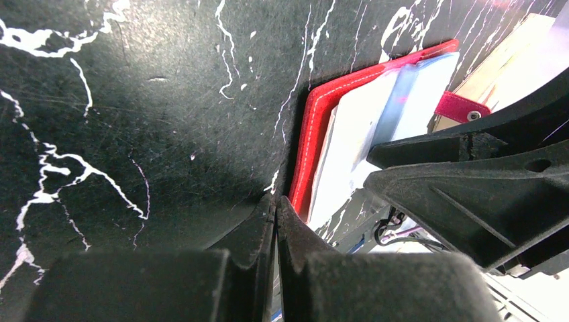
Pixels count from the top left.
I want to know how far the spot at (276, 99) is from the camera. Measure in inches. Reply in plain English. 4.4 inches from the camera.
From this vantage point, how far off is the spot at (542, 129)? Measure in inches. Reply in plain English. The camera is 6.2 inches from the spot at (542, 129).
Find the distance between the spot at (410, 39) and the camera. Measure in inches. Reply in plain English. Roughly 6.3 inches from the viewpoint.
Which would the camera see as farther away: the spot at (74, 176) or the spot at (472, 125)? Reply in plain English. The spot at (472, 125), it's more distant.
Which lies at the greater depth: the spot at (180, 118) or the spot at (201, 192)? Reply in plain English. It's the spot at (201, 192).
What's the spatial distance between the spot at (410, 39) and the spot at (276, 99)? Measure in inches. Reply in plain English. ~3.9 inches
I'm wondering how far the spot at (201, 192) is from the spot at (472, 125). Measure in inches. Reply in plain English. I get 6.4 inches.
